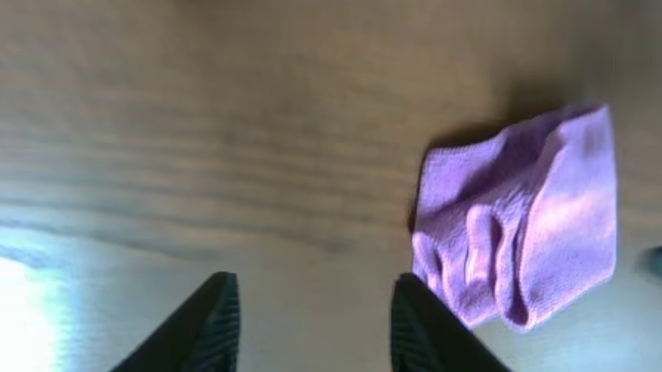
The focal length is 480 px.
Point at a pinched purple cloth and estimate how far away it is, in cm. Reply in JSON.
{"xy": [516, 208], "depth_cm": 30.3}
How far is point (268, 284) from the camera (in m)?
0.286
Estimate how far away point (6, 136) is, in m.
0.225
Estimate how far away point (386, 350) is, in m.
0.325
